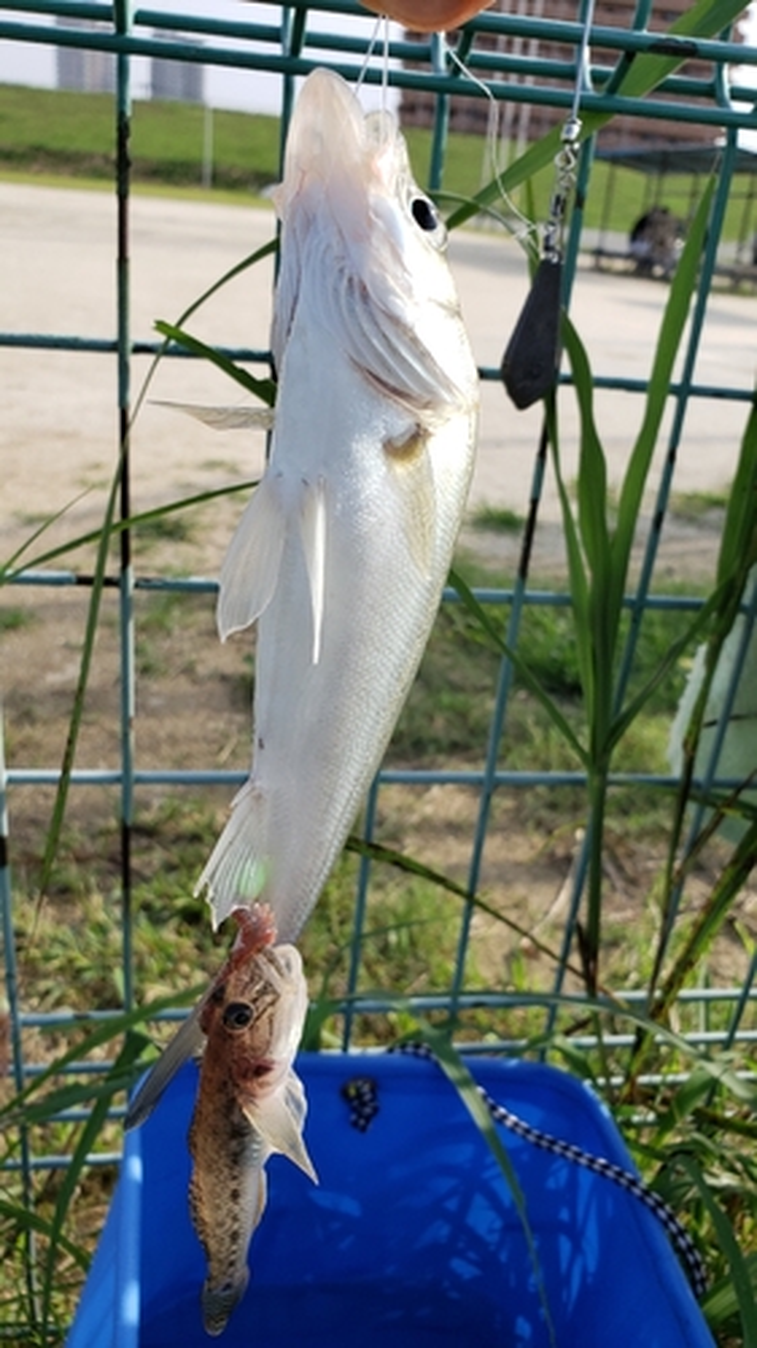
Do you know how wide the patterned cord on bucket is? roughly 0.5cm
the large silver fish at (343, 500), width About 4.9cm.
How much distance lies between the small brown fish at (241, 1098) and the green grass blade at (655, 394), point to point? Somewhere around 28.3cm.
Report the point-to-point distance between the patterned cord on bucket at (588, 1166) and the large silver fish at (343, 500). I get 31.1cm.
How big is the small brown fish at (241, 1098) along its longest side? 11.6cm or so.
From where this photo was taken, how far away is the small brown fish at (241, 1098)? About 52.0cm from the camera.
